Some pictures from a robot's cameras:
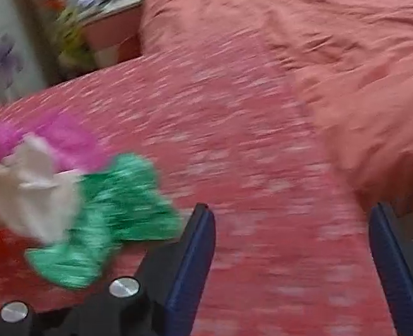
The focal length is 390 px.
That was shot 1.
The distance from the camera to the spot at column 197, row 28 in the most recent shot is 129.1cm.
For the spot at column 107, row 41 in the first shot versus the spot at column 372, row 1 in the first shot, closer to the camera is the spot at column 372, row 1 in the first shot.
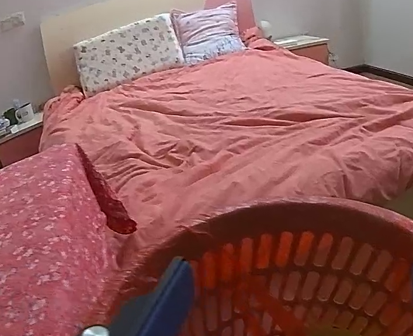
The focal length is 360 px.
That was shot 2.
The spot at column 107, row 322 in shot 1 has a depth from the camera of 7.3cm.
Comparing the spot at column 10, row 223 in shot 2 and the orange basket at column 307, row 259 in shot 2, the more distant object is the spot at column 10, row 223 in shot 2.
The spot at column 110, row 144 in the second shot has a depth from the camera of 126.6cm.
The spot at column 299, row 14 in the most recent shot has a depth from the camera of 268.0cm.
